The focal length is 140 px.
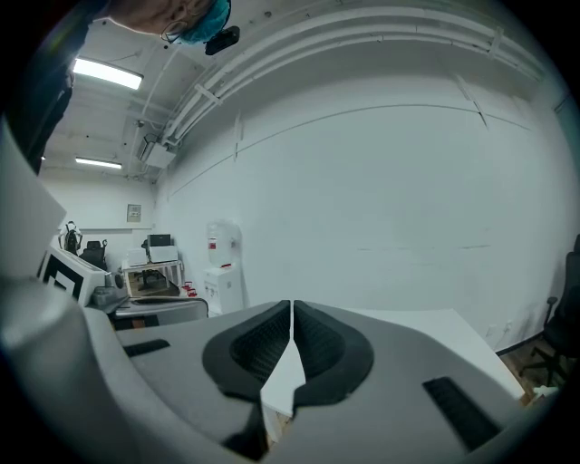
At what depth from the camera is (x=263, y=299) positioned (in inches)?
48.35

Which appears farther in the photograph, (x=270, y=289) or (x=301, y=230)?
(x=270, y=289)

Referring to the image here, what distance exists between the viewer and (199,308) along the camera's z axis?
138mm

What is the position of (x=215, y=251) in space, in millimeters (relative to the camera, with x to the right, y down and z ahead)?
(-719, 180, 1192)

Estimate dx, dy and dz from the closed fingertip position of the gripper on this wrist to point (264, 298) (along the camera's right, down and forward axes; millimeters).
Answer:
(-252, 580, 1115)

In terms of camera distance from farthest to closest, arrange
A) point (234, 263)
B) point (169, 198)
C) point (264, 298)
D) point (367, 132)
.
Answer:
point (169, 198), point (234, 263), point (264, 298), point (367, 132)

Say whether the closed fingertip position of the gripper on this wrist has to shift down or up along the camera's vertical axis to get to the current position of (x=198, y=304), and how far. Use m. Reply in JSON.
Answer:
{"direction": "down", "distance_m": 0.036}

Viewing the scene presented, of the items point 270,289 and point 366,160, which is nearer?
point 366,160

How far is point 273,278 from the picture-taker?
1.17 m

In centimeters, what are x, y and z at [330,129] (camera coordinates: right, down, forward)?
(30.8, -81.8, 90.9)

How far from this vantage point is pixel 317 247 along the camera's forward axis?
3.220 feet

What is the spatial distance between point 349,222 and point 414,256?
480 millimetres

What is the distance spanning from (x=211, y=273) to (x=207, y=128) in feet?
7.82

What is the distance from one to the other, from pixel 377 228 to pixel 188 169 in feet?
9.97

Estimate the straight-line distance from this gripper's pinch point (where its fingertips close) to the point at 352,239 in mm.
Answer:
864

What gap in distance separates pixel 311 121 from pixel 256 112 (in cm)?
82.7

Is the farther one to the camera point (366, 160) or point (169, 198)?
point (169, 198)

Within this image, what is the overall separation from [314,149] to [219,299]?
153.1 centimetres

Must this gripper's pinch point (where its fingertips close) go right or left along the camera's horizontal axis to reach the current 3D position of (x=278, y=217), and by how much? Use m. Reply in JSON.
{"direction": "left", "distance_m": 0.098}

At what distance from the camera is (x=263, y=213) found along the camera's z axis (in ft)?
3.97

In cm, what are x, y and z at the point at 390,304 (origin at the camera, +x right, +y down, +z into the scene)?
(65.8, 48.3, 73.2)

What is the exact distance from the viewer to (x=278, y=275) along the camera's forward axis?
1.14 metres

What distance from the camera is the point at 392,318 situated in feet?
1.67

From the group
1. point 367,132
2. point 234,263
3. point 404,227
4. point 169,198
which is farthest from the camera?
point 169,198

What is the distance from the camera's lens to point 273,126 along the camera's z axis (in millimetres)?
1160

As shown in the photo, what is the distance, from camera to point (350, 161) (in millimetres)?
857

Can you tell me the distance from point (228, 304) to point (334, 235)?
3.818 ft
